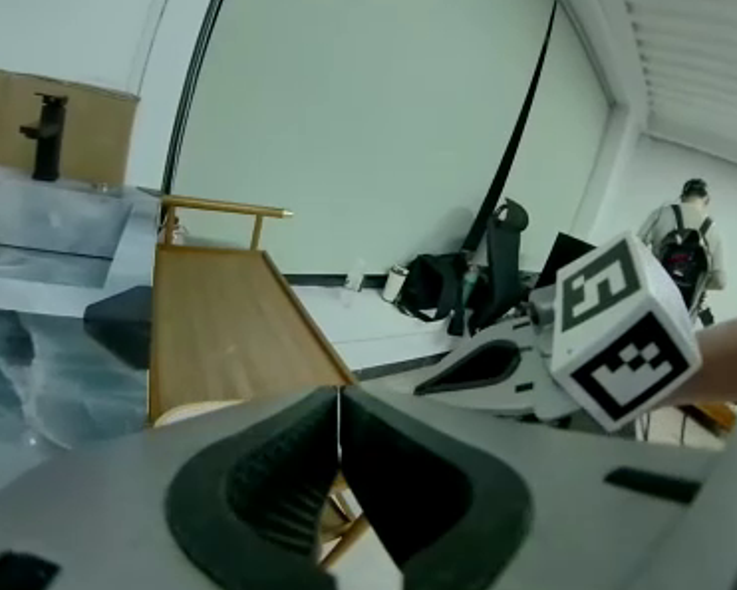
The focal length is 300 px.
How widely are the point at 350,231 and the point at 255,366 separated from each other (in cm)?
92.6

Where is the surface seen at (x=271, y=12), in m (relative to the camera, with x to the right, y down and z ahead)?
(-0.279, -0.856, 0.640)

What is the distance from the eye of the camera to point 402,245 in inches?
61.24

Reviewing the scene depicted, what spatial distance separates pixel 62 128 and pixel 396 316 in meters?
1.435

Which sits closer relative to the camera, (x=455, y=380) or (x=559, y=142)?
(x=455, y=380)

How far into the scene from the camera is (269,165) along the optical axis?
0.920 meters

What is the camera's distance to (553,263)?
2.016 metres

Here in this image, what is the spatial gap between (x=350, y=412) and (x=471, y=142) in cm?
171.0

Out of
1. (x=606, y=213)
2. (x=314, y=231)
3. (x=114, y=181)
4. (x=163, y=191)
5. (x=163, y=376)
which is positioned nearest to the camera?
(x=163, y=376)

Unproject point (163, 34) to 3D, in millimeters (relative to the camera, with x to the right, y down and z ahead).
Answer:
(-455, -575, 423)

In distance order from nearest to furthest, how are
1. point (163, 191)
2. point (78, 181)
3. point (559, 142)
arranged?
point (78, 181)
point (163, 191)
point (559, 142)

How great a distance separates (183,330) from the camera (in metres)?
0.456

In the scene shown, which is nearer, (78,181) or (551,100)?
(78,181)

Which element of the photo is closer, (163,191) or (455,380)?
(455,380)

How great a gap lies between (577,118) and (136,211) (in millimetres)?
2985

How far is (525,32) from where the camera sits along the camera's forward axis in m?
1.280

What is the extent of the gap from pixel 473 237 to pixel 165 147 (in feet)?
5.799

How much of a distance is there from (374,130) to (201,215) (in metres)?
0.743

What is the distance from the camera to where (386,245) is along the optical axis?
4.856ft

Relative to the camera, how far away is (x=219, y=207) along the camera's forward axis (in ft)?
2.272

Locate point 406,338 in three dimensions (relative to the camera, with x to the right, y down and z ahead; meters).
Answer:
(0.199, 0.232, 1.617)

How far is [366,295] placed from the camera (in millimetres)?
1589

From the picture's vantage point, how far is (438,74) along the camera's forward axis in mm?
1113
